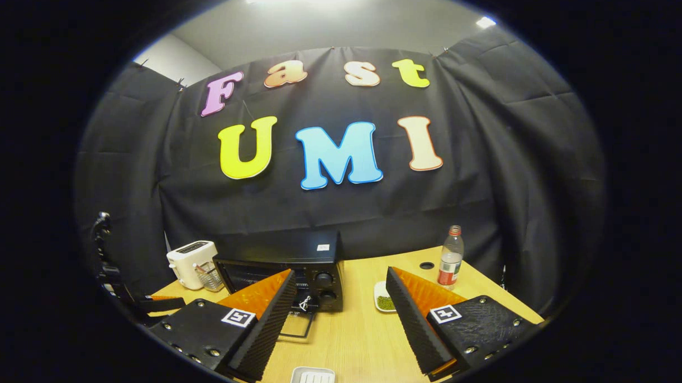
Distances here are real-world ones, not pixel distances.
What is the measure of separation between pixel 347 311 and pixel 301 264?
197mm

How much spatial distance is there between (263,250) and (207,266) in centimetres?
30.2

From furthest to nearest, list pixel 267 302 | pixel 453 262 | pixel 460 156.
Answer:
pixel 460 156
pixel 453 262
pixel 267 302

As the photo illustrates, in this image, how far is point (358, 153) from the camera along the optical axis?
26.03 inches

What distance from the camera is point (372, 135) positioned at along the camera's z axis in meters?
0.666

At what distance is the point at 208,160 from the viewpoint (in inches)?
26.82

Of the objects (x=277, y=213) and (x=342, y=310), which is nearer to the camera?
(x=342, y=310)

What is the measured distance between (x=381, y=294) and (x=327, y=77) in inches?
38.10

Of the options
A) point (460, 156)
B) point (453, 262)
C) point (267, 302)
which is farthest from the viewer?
point (460, 156)

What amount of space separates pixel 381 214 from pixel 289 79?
821 millimetres

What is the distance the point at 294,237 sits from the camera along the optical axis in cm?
51.7

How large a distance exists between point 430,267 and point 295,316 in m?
0.458

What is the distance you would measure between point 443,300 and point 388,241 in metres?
0.616

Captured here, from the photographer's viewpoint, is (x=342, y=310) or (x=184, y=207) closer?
(x=342, y=310)

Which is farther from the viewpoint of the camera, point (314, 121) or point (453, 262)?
point (314, 121)

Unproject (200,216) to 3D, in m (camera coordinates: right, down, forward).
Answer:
(-0.709, 0.134, 0.691)

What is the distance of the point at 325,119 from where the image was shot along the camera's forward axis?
671 mm

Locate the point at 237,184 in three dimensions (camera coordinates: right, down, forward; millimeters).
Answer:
(-447, -39, 686)

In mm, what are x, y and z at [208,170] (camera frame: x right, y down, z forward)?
(-632, -119, 683)

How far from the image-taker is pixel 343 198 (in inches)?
26.26

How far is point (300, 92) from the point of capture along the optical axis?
674mm

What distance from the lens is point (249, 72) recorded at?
0.674 metres

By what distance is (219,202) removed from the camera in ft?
2.253
